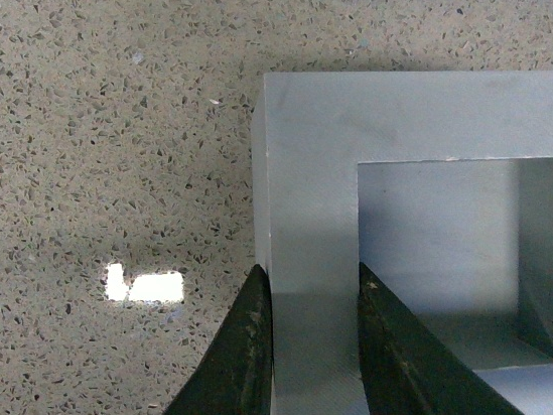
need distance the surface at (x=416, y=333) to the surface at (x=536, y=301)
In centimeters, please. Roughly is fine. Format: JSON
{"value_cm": 5}

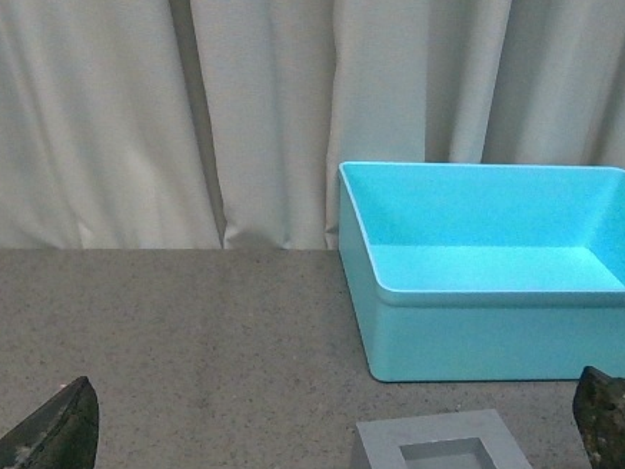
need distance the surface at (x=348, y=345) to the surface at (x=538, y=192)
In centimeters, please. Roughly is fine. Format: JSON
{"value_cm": 30}

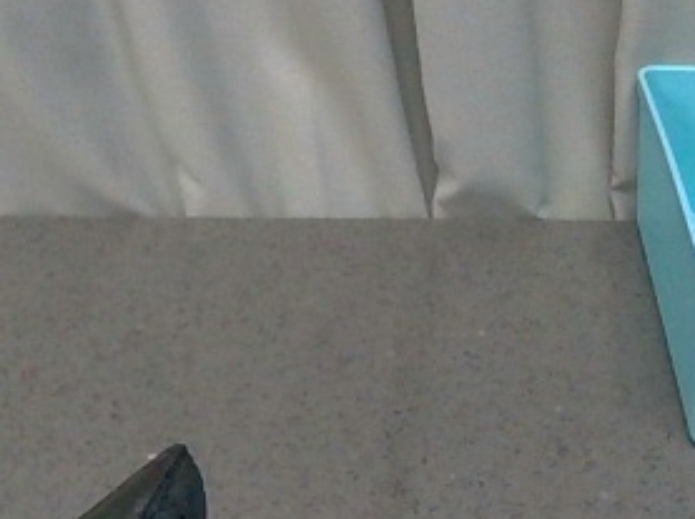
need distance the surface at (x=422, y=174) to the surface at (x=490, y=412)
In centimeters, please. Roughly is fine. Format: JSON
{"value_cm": 20}

